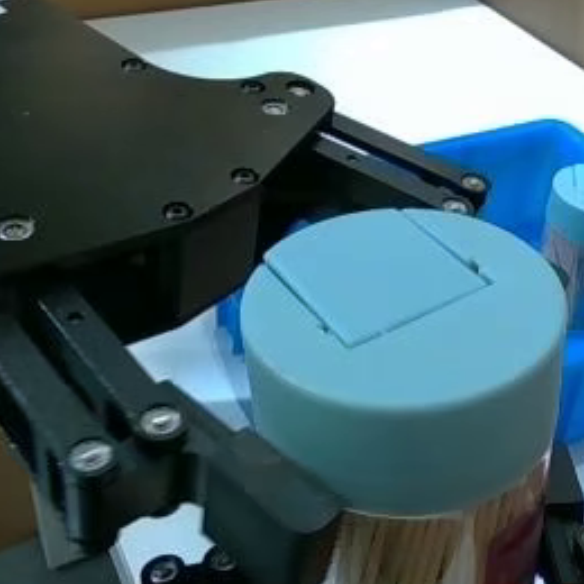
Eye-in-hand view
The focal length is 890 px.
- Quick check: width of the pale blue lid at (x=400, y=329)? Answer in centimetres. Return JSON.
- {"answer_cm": 4.2}
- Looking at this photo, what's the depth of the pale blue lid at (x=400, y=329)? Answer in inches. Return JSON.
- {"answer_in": 4.7}
